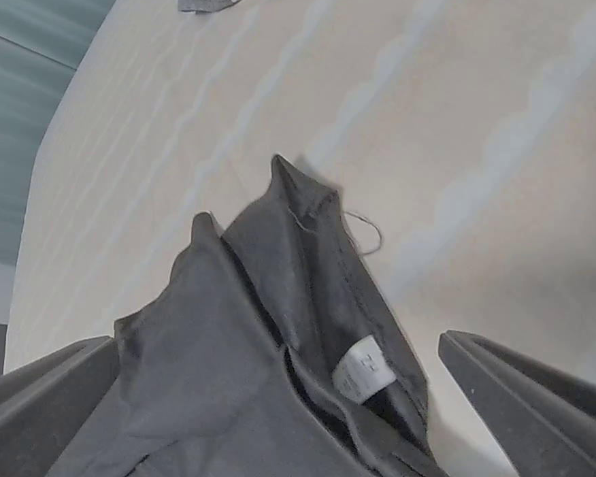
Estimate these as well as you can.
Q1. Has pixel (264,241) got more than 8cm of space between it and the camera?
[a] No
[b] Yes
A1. [b] Yes

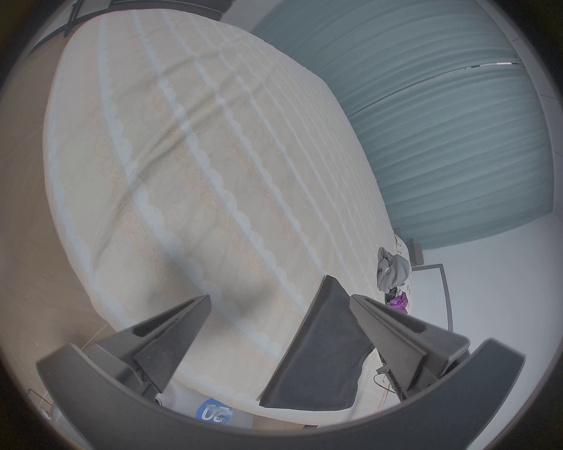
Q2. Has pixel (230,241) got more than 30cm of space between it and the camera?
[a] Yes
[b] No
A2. [b] No

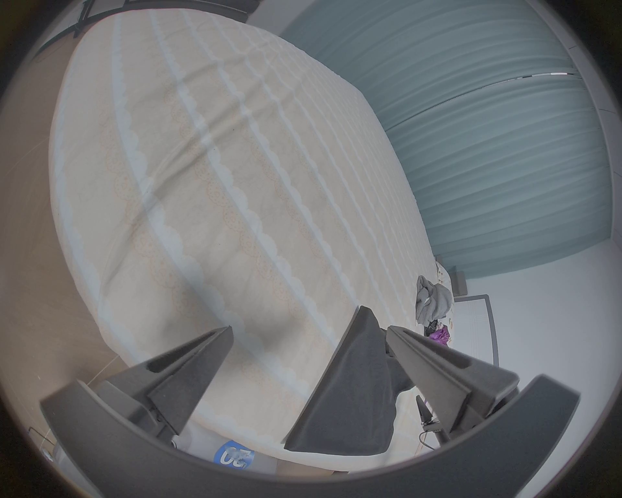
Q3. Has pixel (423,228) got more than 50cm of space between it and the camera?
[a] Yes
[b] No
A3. [a] Yes

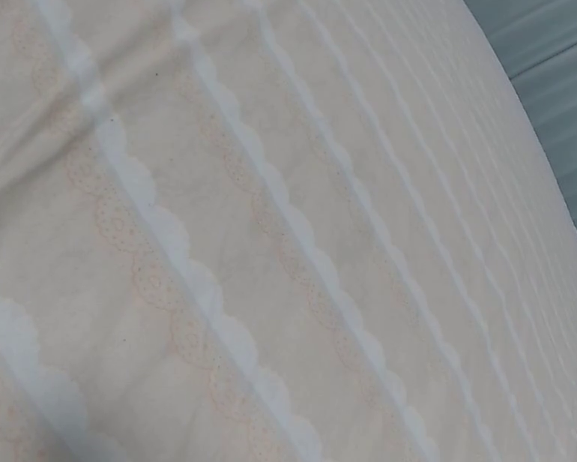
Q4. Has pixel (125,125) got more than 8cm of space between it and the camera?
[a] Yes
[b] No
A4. [a] Yes

